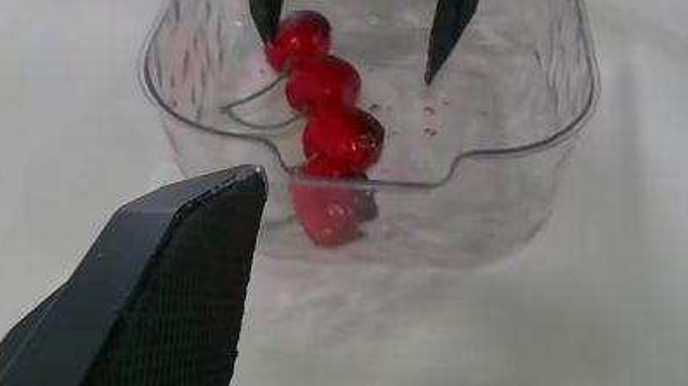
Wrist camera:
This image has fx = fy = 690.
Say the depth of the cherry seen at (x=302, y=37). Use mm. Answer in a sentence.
Looking through the camera, the cherry seen at (x=302, y=37) is about 309 millimetres away.
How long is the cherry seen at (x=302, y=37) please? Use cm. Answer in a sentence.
The span of the cherry seen at (x=302, y=37) along its longest direction is 3.1 centimetres.
